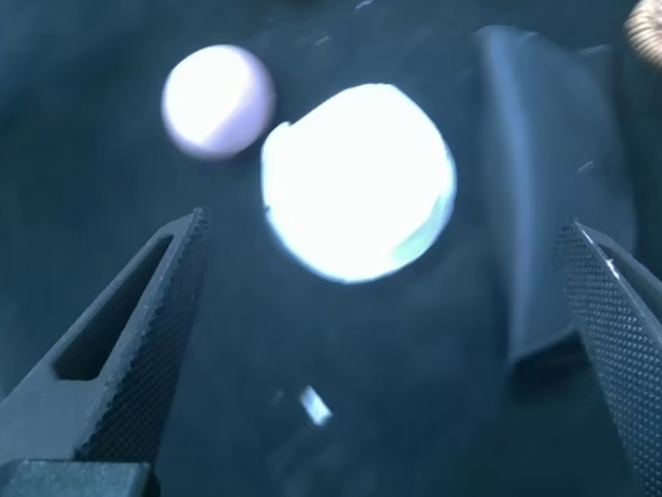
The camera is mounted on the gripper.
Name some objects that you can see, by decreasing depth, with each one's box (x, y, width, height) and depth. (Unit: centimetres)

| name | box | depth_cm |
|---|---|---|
| white ball | [162, 46, 112, 113] | 29.9 |
| small white scrap | [301, 386, 31, 40] | 27.0 |
| dark blue plastic object | [478, 27, 157, 337] | 22.6 |

